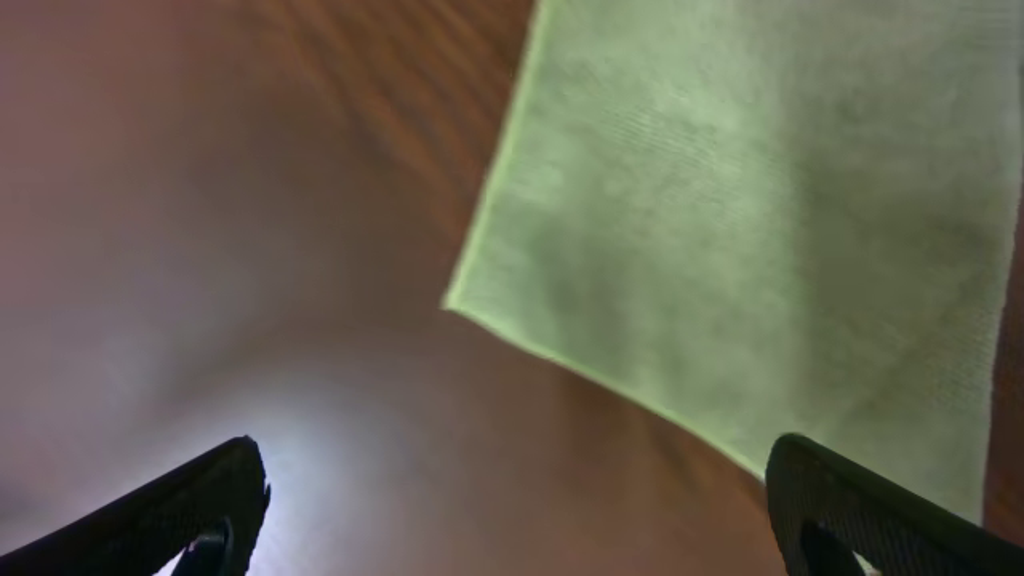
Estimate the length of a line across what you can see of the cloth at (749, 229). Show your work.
True span ≈ 21.9 cm
Endpoints: (483, 197), (1009, 262)
Apparent span = √((1009 - 483)² + (262 - 197)²) = 530 px
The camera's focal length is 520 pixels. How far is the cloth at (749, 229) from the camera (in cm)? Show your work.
Distance = focal length × true span / apparent span = 520 × 21.9 / 530 = 21.5 cm
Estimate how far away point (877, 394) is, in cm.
20.8
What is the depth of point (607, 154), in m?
0.215
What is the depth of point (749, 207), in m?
0.214
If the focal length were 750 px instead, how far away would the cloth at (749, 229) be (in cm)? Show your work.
Distance = focal length × true span / apparent span = 750 × 21.9 / 530 = 31.0 cm
